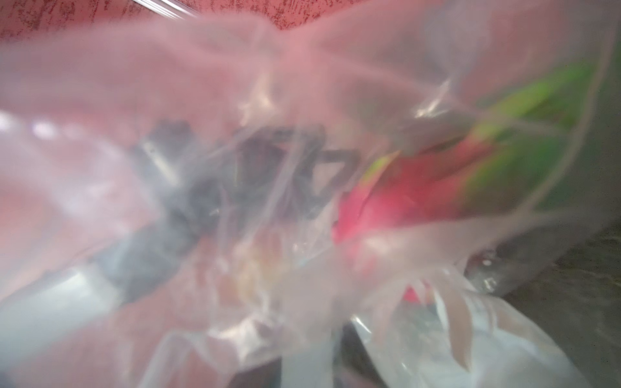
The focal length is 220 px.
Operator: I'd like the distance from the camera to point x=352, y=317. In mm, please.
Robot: Close to 101 millimetres.
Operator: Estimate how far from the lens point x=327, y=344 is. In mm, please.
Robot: 74 millimetres from the camera.
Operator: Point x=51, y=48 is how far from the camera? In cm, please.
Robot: About 46.0 centimetres from the camera.
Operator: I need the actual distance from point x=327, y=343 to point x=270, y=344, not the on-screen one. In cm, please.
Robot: Close to 1.9 centimetres.
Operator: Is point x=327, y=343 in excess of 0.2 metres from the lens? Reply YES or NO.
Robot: NO
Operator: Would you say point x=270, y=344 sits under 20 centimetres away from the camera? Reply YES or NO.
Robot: YES
